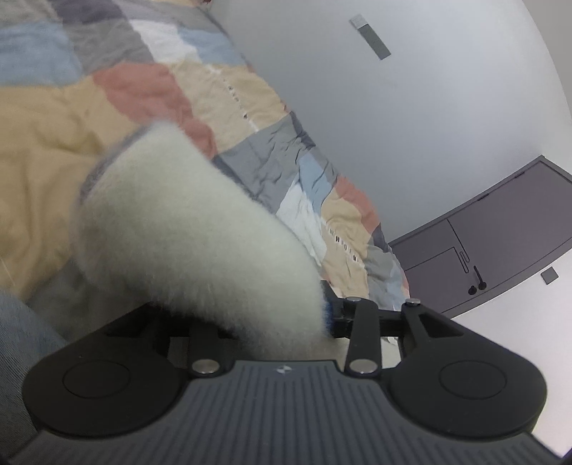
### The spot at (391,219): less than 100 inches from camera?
yes

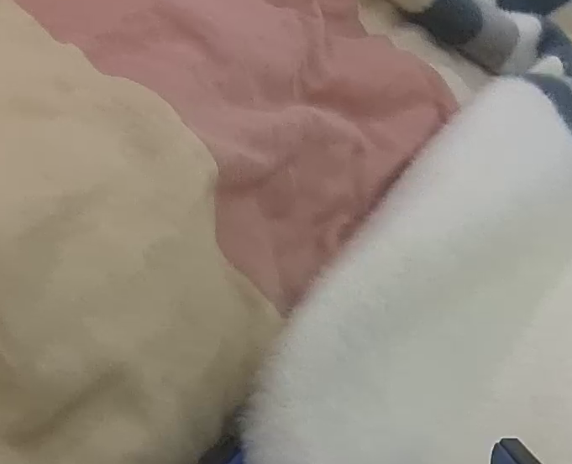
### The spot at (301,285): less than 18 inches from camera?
yes

